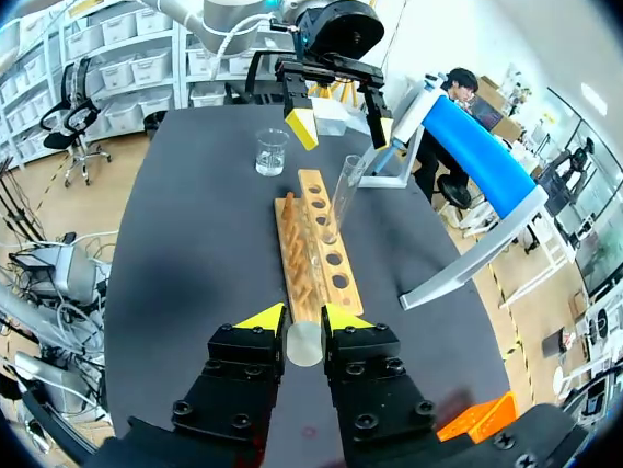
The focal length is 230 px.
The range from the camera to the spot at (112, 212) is 43.4 inches.
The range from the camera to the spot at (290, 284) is 12.9 inches.
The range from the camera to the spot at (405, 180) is 20.8 inches.
